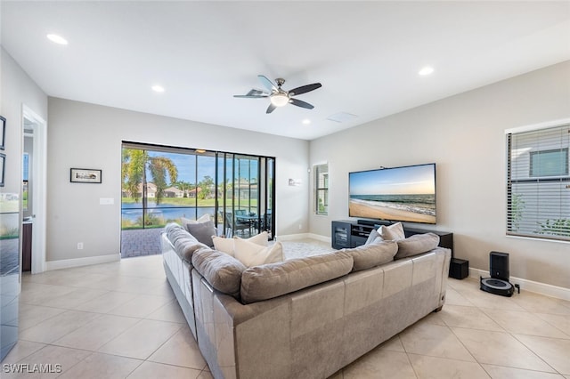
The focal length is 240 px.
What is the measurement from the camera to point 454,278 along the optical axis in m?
3.64

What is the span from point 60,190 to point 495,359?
6.02m

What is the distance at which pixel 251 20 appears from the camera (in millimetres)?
2256

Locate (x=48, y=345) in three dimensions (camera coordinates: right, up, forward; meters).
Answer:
(-1.98, -1.31, 2.02)

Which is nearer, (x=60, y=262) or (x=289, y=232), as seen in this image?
(x=60, y=262)

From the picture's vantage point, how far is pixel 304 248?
5598mm

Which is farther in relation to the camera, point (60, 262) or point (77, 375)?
point (60, 262)

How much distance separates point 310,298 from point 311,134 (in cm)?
545

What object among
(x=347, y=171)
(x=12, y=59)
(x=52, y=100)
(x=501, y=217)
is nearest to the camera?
(x=12, y=59)

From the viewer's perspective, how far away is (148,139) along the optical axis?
482 cm

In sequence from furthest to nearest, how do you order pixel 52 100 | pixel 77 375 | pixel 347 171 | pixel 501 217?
pixel 347 171
pixel 52 100
pixel 501 217
pixel 77 375

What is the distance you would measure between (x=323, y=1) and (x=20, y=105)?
3.85 meters

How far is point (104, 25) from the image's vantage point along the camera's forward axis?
7.56ft

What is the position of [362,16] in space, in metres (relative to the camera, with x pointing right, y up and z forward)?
(0.70, 1.56, 2.18)

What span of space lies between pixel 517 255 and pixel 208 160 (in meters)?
7.13

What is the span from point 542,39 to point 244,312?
12.7 ft

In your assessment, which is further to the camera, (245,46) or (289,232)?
(289,232)

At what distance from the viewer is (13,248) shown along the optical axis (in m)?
2.11

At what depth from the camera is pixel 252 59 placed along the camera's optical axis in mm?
2852

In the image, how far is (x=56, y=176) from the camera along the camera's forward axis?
160 inches

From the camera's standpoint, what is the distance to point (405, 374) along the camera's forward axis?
1.71 m

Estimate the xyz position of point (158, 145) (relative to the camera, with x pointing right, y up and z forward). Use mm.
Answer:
(-2599, 903, 4949)

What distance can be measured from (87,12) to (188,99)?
1.94m
